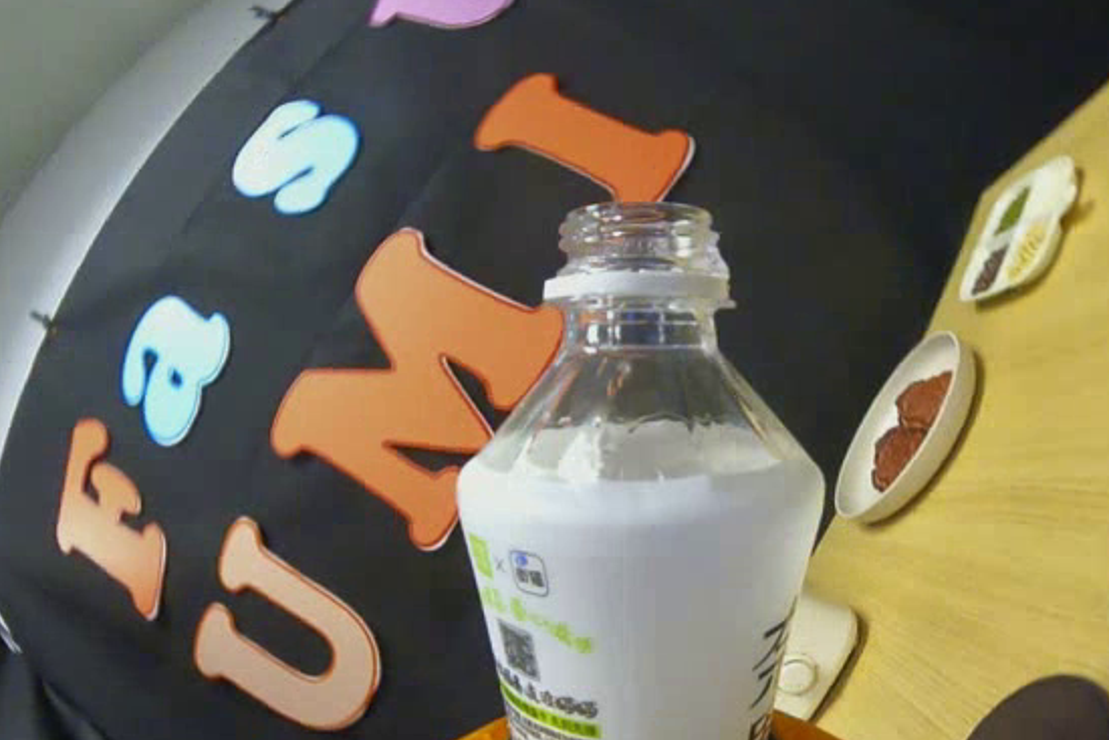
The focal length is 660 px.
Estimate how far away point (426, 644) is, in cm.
68.8
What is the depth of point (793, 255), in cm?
72.4
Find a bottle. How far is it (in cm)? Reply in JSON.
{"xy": [646, 484], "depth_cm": 8.2}
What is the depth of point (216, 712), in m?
0.695
